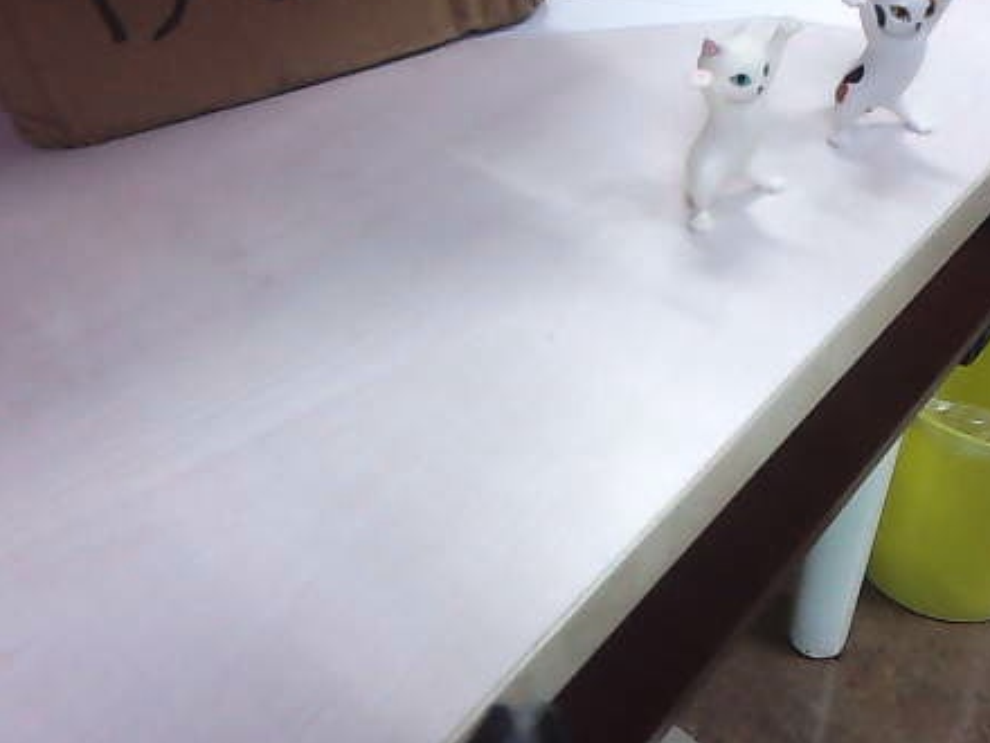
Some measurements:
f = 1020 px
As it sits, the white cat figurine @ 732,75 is 5.0 cm tall.
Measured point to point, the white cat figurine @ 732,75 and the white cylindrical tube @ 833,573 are 64.2 cm apart.
